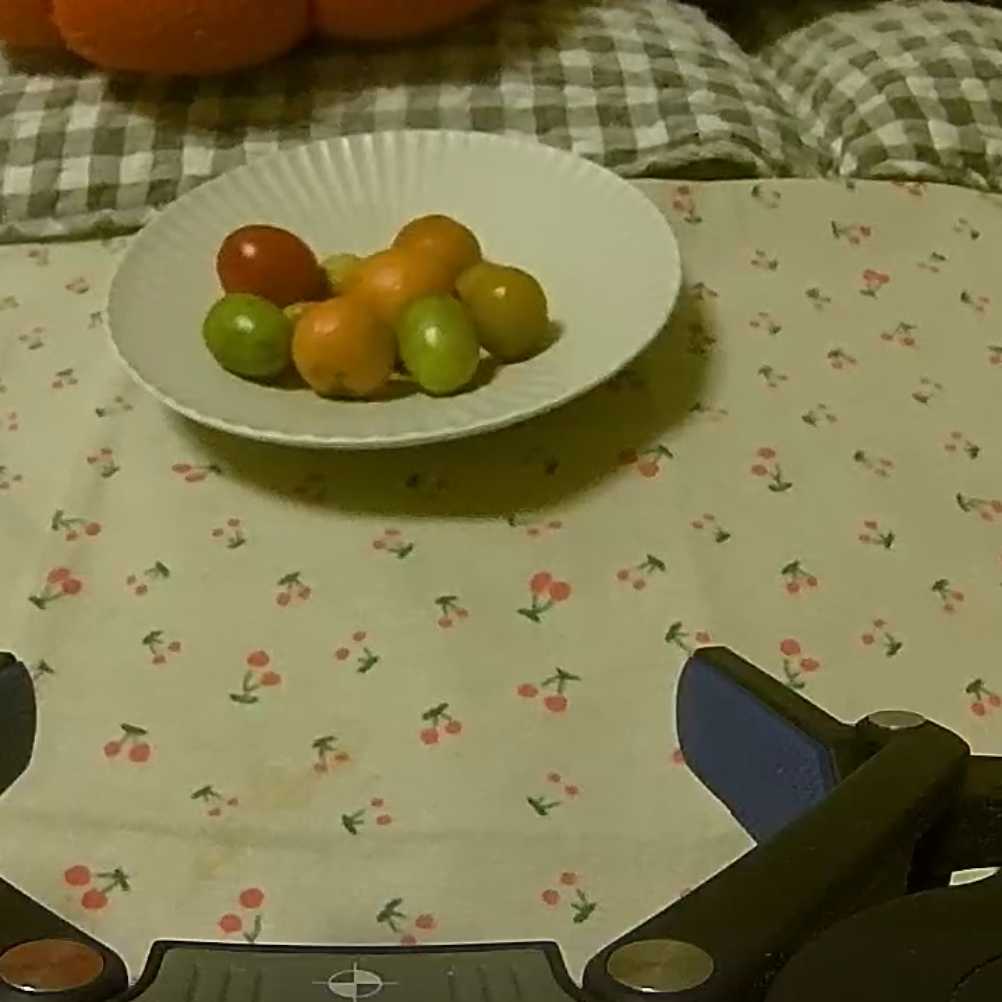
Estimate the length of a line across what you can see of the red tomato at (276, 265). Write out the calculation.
Physical size ≈ 4.1 cm
Opposite edges: (219, 249), (324, 280)
Size in the image = √((324 - 219)² + (280 - 249)²) = 109 px
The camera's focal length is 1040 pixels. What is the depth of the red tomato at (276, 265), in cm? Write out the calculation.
Depth = focal length × physical size / size in the image = 1040 × 4.1 / 109 = 39.1 cm
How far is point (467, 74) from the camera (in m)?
0.49
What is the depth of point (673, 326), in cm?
39.8
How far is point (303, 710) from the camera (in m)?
0.28
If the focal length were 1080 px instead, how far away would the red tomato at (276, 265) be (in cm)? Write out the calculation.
Depth = focal length × physical size / size in the image = 1080 × 4.1 / 109 = 40.6 cm
